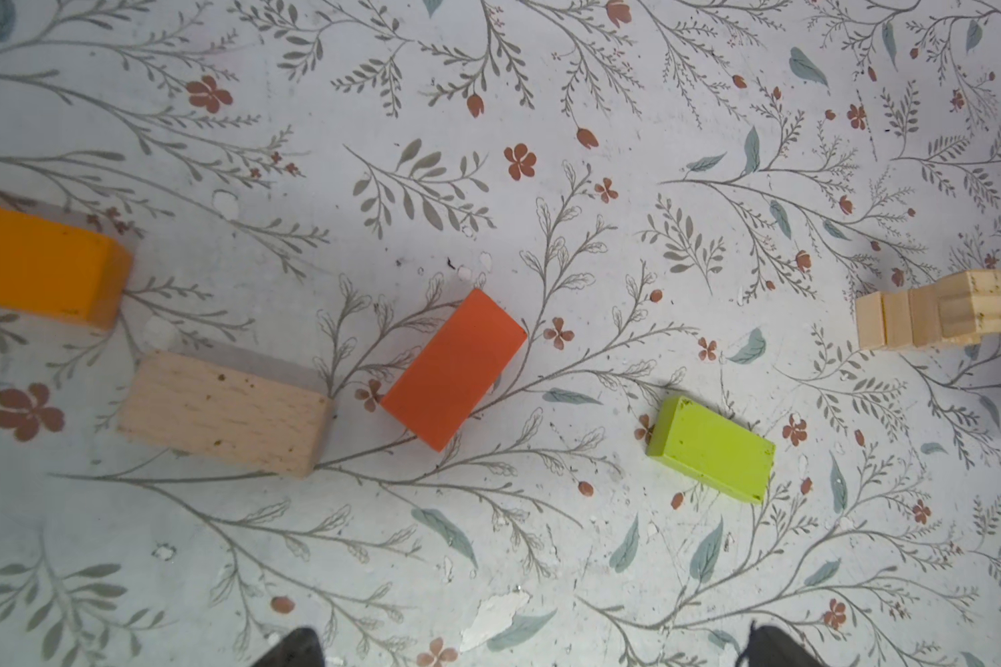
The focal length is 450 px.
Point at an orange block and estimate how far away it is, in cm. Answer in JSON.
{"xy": [473, 346], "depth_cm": 18.6}
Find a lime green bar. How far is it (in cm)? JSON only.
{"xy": [701, 444], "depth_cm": 21.5}
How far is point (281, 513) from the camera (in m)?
0.172
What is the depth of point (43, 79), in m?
0.164
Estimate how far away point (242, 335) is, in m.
0.175
